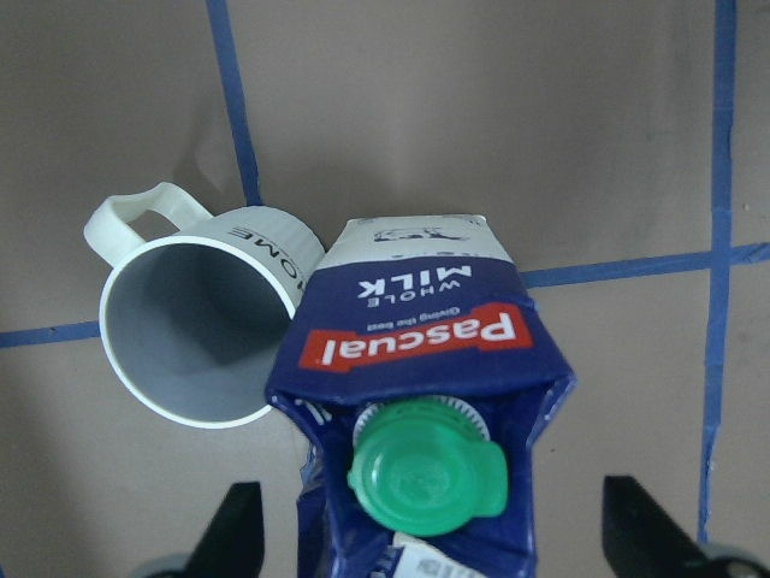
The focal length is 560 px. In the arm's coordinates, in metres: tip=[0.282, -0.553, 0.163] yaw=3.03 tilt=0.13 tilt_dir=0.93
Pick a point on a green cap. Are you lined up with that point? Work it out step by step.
Green cap: pixel (426, 472)
Spot straight below the gripper: (428, 490)
Offset right in the image ≈ -0.001 m
Offset up in the image ≈ 0.025 m
Image right, in the arm's axes = (cos(yaw), sin(yaw)) = (cos(3.03), sin(3.03)) = (-0.994, 0.111)
Image up, in the arm's axes = (-sin(yaw), cos(yaw)) = (-0.111, -0.994)
Move = offset right × image right + offset up × image up = -0.001 × (-0.994, 0.111) + 0.025 × (-0.111, -0.994) = (-0.002, -0.025) m
Goal = tip + move = (0.282, -0.553) + (-0.002, -0.025) = (0.280, -0.578) m
Length of the move = √((-0.002)² + (-0.025)²) = 0.025 m
Lined up (within 0.02 m)? 0.025 ≥ 0.02, so no
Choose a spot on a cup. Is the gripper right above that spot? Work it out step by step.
Cup: pixel (199, 304)
Spot straight below the gripper: (428, 490)
Offset right in the image ≈ -0.124 m
Offset up in the image ≈ 0.018 m
Image right, in the arm's axes = (cos(yaw), sin(yaw)) = (cos(3.03), sin(3.03)) = (-0.994, 0.111)
Image up, in the arm's axes = (-sin(yaw), cos(yaw)) = (-0.111, -0.994)
Move = offset right × image right + offset up × image up = -0.124 × (-0.994, 0.111) + 0.018 × (-0.111, -0.994) = (0.121, -0.032) m
Goal = tip + move = (0.282, -0.553) + (0.121, -0.032) = (0.403, -0.585) m
Length of the move = √(0.121² + (-0.032)²) = 0.125 m
Lined up (within 0.02 m)? 0.125 ≥ 0.02, so no
